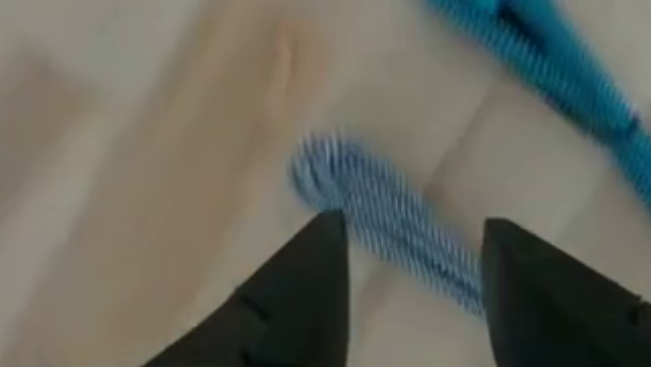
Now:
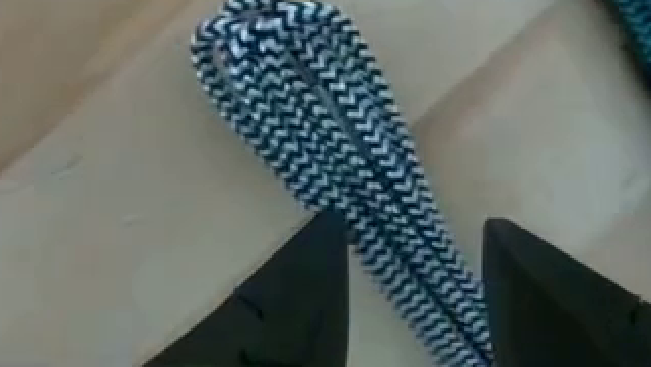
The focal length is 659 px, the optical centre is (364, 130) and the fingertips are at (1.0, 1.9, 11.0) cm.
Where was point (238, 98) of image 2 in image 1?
[313, 201]
